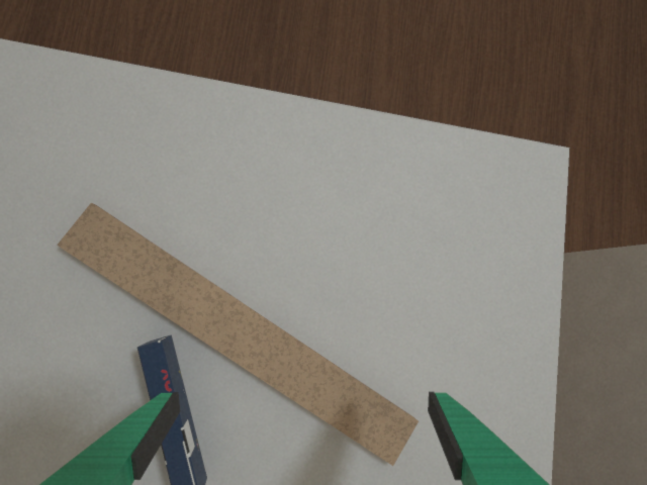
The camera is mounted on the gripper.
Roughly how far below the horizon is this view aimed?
About 80°
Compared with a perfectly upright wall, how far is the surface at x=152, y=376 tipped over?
About 89°
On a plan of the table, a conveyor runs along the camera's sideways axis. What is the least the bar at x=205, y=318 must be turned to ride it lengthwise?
About 34°
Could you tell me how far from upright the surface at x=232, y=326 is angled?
About 90°
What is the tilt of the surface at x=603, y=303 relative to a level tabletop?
About 90°
